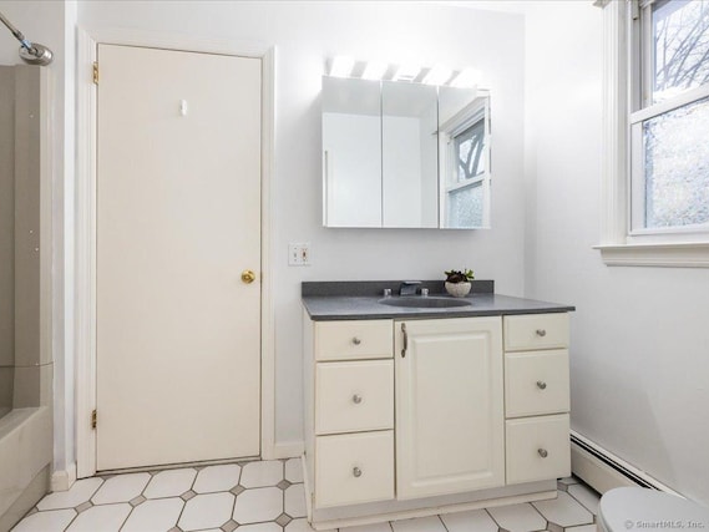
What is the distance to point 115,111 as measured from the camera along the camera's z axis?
1602 millimetres

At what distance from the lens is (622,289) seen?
1.51 metres

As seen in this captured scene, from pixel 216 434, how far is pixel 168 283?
77 cm

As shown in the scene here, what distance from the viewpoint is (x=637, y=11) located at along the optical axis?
1.52m

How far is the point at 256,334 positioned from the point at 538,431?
130cm

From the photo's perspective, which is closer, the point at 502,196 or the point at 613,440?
the point at 613,440

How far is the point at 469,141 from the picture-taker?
1.96 m

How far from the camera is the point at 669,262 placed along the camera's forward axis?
1.30m

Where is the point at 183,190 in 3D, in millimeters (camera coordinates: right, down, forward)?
(-823, -365, 1672)

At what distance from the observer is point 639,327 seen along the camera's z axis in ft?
4.72

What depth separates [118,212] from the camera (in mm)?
1614

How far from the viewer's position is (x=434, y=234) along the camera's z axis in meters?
1.97

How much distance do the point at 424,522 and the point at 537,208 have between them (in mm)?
1609

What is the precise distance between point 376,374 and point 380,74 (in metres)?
1.51

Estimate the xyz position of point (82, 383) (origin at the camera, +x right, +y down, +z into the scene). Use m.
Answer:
(-1.23, 0.53, 1.55)

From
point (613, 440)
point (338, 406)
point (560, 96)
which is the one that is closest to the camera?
point (338, 406)

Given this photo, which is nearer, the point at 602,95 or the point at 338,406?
the point at 338,406

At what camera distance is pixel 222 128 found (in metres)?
1.71

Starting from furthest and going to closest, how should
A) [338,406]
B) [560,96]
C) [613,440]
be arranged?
1. [560,96]
2. [613,440]
3. [338,406]

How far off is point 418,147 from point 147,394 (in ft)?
5.93

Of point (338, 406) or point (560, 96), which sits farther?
point (560, 96)

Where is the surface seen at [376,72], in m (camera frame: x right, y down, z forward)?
(0.11, -1.01, 1.87)

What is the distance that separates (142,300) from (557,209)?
209cm
